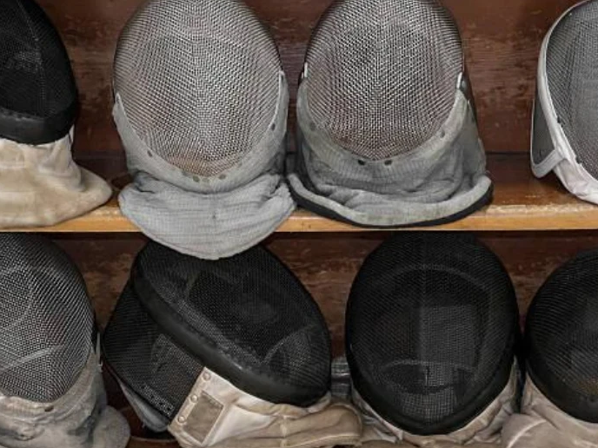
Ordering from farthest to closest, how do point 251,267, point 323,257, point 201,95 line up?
1. point 323,257
2. point 251,267
3. point 201,95

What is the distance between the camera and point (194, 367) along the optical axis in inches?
64.1

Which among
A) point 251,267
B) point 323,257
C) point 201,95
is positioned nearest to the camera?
point 201,95

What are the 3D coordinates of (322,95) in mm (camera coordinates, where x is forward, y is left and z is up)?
(1472, -34, 189)

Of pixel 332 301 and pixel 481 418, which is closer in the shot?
pixel 481 418

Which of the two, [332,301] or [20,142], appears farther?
[332,301]

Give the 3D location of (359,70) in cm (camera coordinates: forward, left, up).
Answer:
(144, -9, 22)

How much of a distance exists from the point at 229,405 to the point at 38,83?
59 cm

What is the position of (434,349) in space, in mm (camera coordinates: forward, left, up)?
(1641, -222, -206)

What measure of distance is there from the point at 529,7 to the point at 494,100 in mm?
185

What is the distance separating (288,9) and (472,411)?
30.5 inches

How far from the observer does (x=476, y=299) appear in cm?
167

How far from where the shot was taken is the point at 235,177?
149 cm

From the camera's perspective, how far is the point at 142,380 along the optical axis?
5.49 feet

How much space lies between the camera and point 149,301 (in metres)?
1.64

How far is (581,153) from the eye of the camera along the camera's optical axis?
151 cm

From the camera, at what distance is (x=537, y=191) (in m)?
1.59

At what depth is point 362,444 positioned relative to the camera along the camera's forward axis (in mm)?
1712

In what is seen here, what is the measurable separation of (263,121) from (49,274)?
1.50ft

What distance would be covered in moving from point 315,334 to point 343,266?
0.36 metres

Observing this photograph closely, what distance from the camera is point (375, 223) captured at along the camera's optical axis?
1477 mm

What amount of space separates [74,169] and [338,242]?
0.64 m

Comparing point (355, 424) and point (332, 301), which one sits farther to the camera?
point (332, 301)
